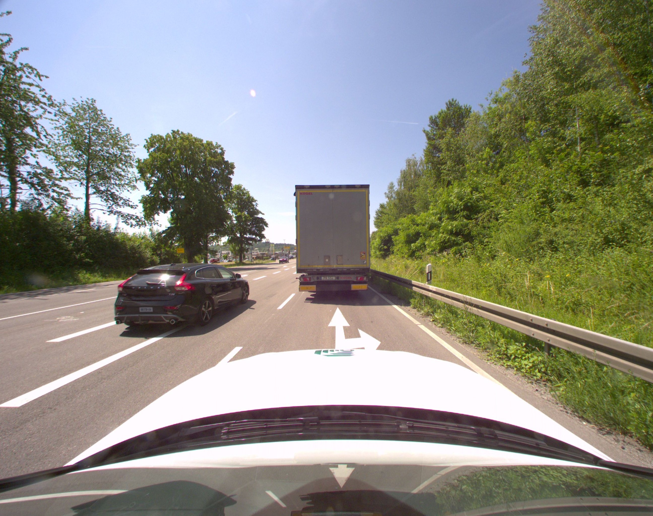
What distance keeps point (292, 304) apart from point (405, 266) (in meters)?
11.6

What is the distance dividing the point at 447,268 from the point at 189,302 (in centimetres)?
1168

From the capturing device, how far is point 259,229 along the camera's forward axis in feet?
178

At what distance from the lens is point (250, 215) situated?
53721mm

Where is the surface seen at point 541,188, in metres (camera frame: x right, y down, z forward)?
(8.76, -2.78, 10.16)

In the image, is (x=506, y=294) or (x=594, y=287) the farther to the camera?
(x=506, y=294)

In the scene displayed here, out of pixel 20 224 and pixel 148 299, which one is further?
pixel 20 224

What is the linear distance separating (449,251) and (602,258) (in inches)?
341

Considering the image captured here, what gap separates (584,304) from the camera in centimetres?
524

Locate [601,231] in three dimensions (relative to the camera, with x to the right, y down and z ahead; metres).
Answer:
(7.86, -0.73, 7.11)

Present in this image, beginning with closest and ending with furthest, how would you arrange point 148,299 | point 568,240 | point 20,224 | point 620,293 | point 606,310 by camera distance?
point 148,299
point 620,293
point 606,310
point 568,240
point 20,224

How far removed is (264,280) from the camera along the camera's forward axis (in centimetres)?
1651

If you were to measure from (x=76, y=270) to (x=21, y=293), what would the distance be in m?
8.66

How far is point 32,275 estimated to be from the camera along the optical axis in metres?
16.4

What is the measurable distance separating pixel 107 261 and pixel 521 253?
32.1 m

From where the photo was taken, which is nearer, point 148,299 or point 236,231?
point 148,299

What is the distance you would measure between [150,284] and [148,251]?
33108mm

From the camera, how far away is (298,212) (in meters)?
8.45

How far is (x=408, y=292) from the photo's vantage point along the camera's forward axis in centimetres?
891

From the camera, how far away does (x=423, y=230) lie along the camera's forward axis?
1902cm

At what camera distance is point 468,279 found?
9690 millimetres

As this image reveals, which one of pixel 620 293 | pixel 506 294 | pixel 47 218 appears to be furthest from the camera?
pixel 47 218

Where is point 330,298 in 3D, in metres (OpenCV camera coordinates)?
(0.00, 1.51, 8.95)
